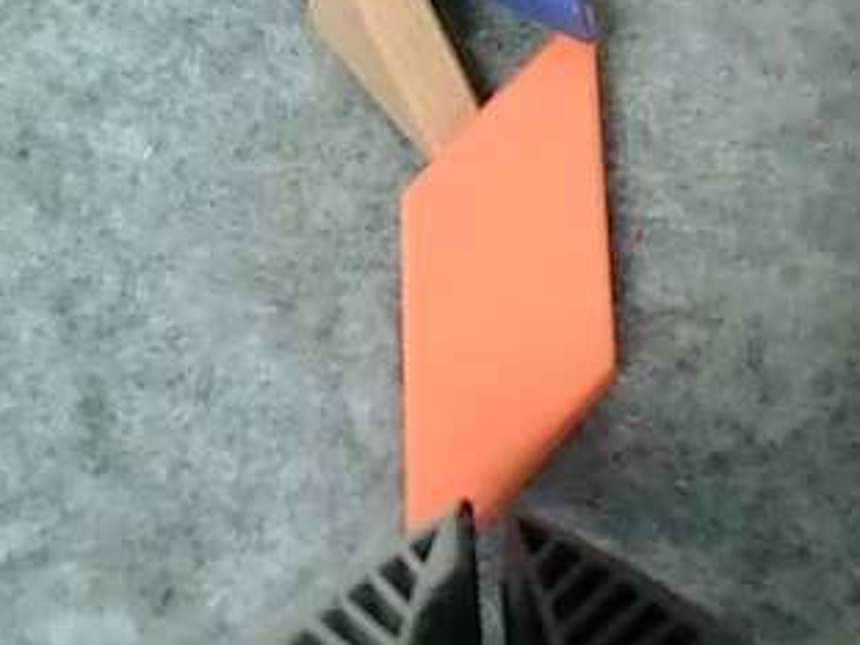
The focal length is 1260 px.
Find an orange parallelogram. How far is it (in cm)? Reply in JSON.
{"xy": [512, 286], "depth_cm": 14.0}
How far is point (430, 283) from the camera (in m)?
0.14
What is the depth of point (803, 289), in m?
0.15
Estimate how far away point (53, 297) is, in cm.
15.5
